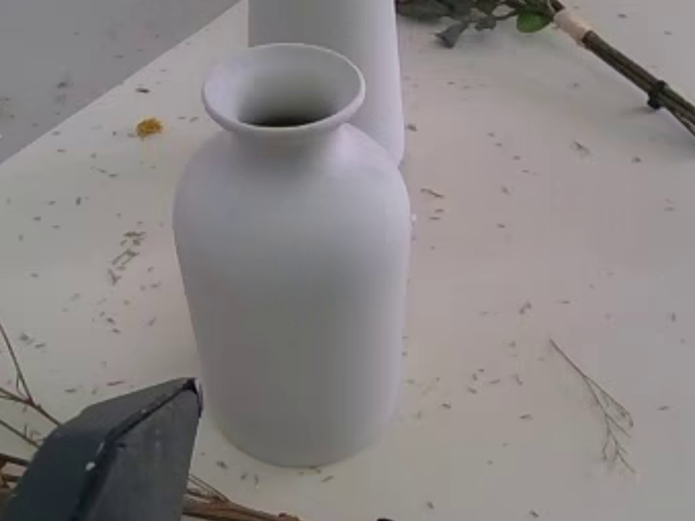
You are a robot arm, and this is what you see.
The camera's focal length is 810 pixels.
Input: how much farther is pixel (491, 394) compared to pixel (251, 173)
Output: About 9.2 centimeters
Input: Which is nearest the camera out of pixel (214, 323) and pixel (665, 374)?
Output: Pixel (214, 323)
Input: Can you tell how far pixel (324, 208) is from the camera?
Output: About 23.5 centimeters
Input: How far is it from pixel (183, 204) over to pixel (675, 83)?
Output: About 36.7 centimeters
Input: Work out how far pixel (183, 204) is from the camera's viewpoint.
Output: About 24.9 centimeters
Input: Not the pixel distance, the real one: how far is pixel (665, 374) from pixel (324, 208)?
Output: About 18.0 centimeters
